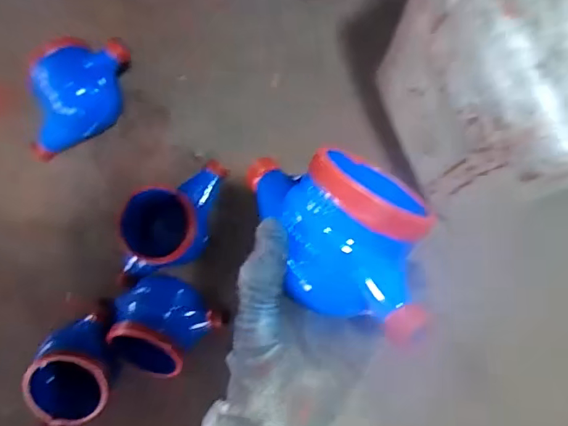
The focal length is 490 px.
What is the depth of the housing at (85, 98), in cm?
53.0
